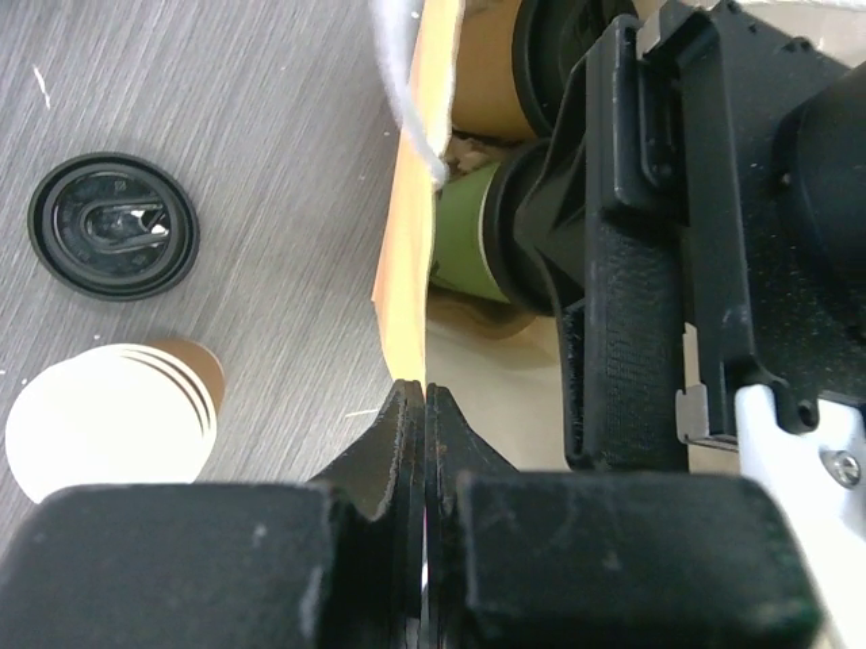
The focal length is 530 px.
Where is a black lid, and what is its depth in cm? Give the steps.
Position in the image: (112, 223)
Edges: (113, 153), (113, 299)
Span in pixels = 299 - 153 = 146 px
Physical span ≈ 8.6 cm
Distance from the camera = focal length · physical span / span in pixels = 530 · 8.6 / 146 = 31.2 cm
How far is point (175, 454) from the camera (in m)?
0.260
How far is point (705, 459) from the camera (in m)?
0.104
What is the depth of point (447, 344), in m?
0.351
